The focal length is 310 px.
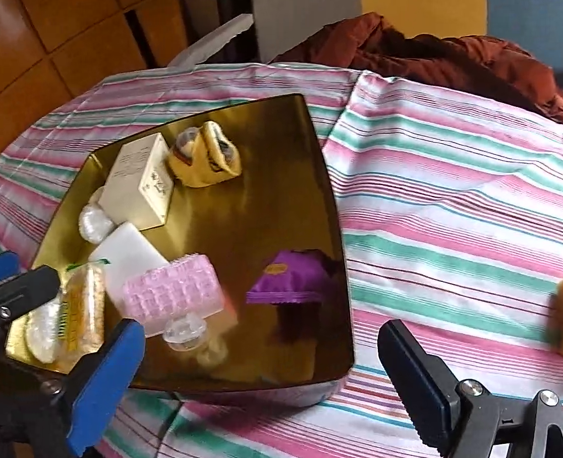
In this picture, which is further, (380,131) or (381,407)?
(380,131)

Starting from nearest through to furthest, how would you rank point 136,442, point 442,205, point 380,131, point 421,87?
point 136,442
point 442,205
point 380,131
point 421,87

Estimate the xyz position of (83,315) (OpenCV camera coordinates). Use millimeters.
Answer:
(-151, 67, 198)

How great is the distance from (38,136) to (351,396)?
87.6 centimetres

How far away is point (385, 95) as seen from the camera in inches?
15.11

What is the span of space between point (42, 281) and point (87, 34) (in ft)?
3.712

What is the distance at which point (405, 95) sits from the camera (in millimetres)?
366

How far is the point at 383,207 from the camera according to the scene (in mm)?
258

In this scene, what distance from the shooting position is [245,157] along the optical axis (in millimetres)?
333

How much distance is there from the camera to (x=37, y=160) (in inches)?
19.85

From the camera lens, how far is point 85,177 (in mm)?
318

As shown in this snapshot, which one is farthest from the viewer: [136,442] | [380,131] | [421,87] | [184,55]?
[184,55]

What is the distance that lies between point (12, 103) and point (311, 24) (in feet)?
3.189

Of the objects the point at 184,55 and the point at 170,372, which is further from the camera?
the point at 184,55

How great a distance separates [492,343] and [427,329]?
0.175 ft

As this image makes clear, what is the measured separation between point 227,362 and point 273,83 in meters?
0.394

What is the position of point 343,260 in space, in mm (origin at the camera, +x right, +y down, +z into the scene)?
(35, 18, 174)

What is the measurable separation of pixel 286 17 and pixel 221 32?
231 mm

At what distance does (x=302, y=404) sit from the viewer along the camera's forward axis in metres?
0.162

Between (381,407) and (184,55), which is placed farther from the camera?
(184,55)

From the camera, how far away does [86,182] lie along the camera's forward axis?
32.0 cm

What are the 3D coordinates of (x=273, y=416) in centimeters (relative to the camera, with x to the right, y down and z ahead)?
(-0.3, 11.5, 16.6)

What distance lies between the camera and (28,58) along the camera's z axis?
2.014 ft
